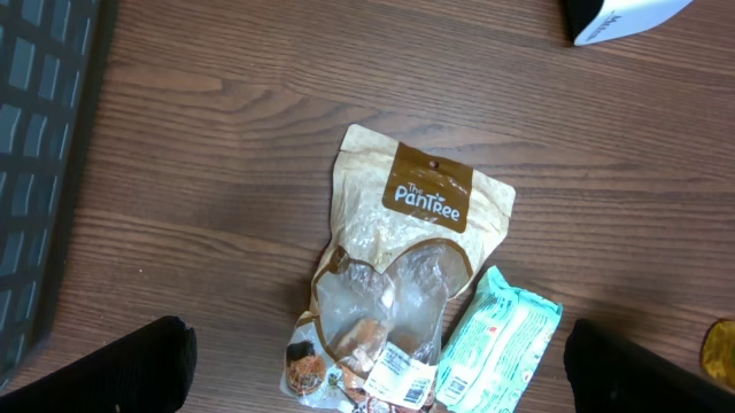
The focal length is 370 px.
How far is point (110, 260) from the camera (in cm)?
29.8
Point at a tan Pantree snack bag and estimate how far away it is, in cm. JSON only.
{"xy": [422, 210], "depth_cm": 28.5}
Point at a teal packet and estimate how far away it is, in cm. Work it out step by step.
Pixel: (501, 337)
Edge pixels: (456, 330), (534, 371)
Apparent span = sqrt((534 - 456)**2 + (371 - 330)**2) = 88 px
Physical span ~ 7.3 cm
Distance from the camera = focal length * physical span / apparent span = 370 * 7.3 / 88 = 30.7 cm
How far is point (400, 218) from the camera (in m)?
0.282
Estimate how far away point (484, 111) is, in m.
0.324
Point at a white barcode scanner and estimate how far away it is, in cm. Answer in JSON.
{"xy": [603, 18], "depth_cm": 28.7}
